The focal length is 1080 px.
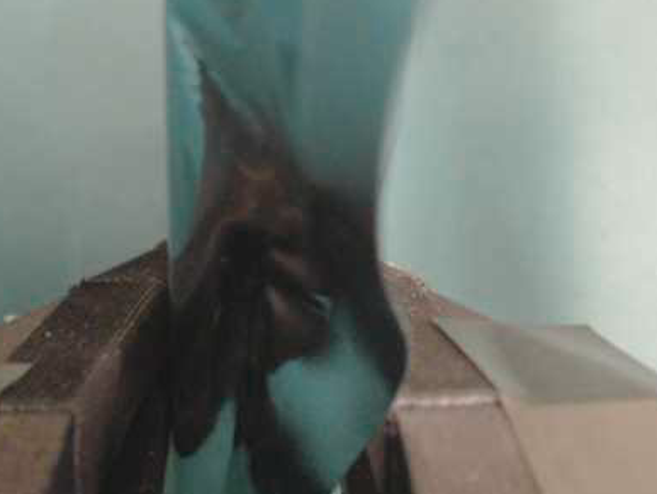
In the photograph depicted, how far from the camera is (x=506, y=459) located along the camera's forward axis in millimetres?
70

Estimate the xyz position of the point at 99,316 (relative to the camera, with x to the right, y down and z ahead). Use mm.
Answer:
(-21, 6, 99)

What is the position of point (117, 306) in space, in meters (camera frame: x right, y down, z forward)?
(-0.020, 0.006, 0.102)

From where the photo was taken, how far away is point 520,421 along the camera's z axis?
7.3 centimetres

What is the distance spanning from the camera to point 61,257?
0.140 meters

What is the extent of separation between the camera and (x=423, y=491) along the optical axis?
6.7cm

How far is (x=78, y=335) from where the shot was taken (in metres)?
0.094

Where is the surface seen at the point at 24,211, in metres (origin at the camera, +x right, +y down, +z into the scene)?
(-0.040, -0.005, 0.139)

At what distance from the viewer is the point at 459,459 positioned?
0.230 feet

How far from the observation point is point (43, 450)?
2.80 inches

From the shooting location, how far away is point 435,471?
69 millimetres

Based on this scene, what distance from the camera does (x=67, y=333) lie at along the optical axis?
0.309ft
